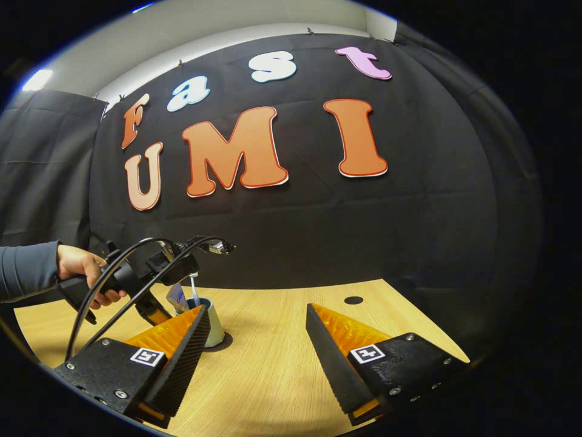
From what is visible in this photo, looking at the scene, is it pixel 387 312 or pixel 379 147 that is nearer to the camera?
pixel 387 312

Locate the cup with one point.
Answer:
[214,325]

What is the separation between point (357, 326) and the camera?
104 millimetres

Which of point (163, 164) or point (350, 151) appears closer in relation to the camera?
point (350, 151)

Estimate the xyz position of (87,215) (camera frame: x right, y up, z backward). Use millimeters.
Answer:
(-1084, 36, -618)

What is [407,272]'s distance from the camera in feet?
1.723

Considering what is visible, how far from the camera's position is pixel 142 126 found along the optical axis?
0.602 m

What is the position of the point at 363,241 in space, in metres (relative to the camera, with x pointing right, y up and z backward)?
(0.214, -0.072, -0.541)

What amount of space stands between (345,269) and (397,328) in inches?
11.59

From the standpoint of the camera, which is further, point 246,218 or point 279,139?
point 246,218

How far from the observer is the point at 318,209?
54.7cm

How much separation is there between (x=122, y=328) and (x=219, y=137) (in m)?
0.683

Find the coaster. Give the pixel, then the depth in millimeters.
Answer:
[226,346], 276 millimeters

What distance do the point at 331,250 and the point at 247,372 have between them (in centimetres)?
43.0

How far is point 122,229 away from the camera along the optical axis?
67.6 cm

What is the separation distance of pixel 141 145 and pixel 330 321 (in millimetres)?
946

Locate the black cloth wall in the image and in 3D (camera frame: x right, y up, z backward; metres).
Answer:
(410, 230), at (0.362, -0.037, -0.507)

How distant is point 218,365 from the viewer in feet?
0.698

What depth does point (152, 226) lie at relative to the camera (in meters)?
0.647

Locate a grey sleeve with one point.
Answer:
(16, 276)

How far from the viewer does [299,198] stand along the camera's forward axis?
0.549 meters
